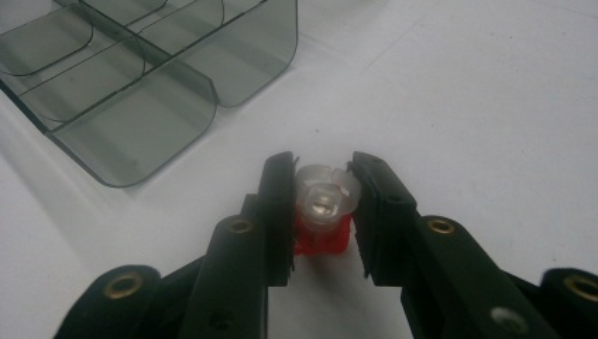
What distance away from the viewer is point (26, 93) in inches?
6.75

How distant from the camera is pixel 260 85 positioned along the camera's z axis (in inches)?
6.59

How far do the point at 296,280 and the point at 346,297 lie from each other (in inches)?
0.71

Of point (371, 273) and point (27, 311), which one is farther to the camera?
point (27, 311)

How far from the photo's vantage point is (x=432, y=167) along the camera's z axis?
0.445 ft

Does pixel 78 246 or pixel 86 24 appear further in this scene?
pixel 86 24

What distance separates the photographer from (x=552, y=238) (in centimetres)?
11.6

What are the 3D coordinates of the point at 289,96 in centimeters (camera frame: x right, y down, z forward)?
(-0.5, -3.9, 16.3)

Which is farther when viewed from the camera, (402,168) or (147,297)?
(402,168)

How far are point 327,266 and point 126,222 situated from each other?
0.273ft

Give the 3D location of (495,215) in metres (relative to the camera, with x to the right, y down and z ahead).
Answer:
(0.079, 0.018, 0.122)

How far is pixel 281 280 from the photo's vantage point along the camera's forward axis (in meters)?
0.08

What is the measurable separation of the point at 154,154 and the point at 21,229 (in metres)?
0.06

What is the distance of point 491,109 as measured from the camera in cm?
15.5

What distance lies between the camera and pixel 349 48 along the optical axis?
0.19 m

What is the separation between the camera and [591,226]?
119 mm

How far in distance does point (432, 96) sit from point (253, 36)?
110 millimetres
